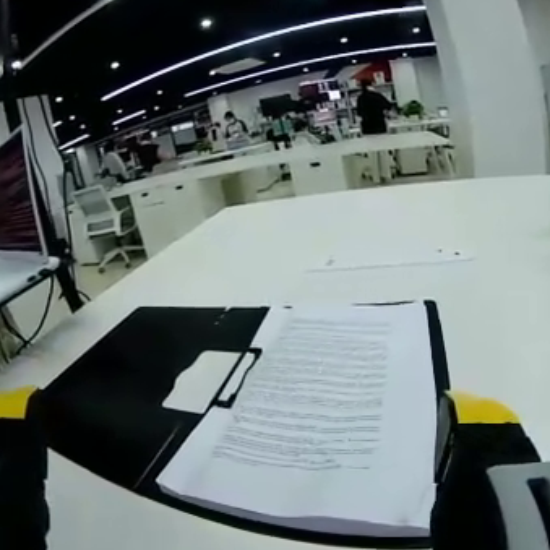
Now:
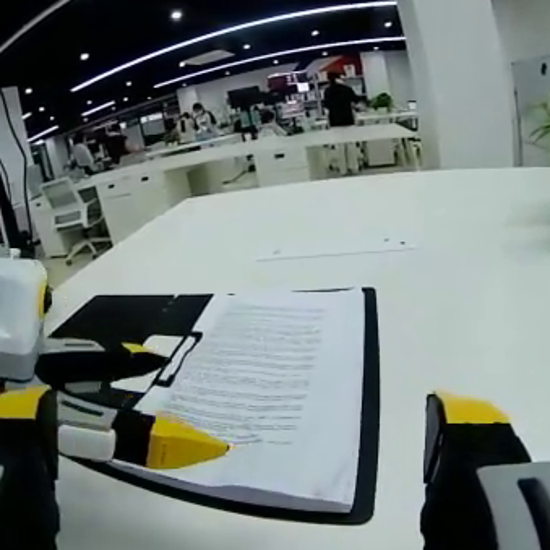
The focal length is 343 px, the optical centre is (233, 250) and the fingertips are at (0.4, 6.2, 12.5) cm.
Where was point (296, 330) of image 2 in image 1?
[362, 345]
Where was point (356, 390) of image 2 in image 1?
[429, 409]
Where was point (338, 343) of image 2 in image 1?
[406, 359]
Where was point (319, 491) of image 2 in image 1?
[404, 518]
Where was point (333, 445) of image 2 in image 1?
[412, 468]
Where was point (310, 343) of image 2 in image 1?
[378, 359]
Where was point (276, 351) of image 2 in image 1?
[344, 368]
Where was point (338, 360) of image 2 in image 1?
[408, 378]
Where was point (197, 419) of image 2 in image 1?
[265, 443]
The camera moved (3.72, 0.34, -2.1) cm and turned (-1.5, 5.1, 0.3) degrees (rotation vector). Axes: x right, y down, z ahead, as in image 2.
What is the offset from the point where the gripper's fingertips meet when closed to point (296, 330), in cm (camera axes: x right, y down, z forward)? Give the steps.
In image 1: (362, 345)
Lens distortion: too large to triangulate
Depth by eye ~ 37.7 cm
Right of the camera ~ 7.0 cm
Down from the camera ~ 9.0 cm
From the fingertips = (right, down, depth) - fingertips = (7.0, 9.0, 37.7) - (0.4, 6.2, 12.5) = (6.6, 2.8, 25.2) cm
If I closed now, would that point be between the fingertips? no
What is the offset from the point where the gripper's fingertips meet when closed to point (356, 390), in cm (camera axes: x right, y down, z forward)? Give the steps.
In image 1: (429, 409)
Lens distortion: too large to triangulate
Depth by eye ~ 27.2 cm
Right of the camera ~ 10.8 cm
Down from the camera ~ 12.3 cm
From the fingertips = (right, down, depth) - fingertips = (10.8, 12.3, 27.2) - (0.4, 6.2, 12.5) = (10.4, 6.1, 14.7) cm
If I closed now, would that point be between the fingertips? no
